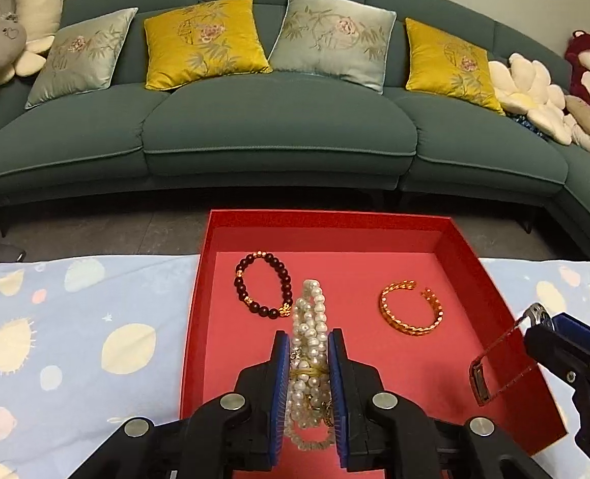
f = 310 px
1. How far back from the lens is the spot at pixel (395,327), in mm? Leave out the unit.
248
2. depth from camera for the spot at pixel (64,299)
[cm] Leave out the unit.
23.5
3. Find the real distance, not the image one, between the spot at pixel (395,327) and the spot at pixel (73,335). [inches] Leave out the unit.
10.9
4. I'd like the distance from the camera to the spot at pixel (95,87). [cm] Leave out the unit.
84.0
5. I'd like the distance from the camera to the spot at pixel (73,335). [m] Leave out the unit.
0.211
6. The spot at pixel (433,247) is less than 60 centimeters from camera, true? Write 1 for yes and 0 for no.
1
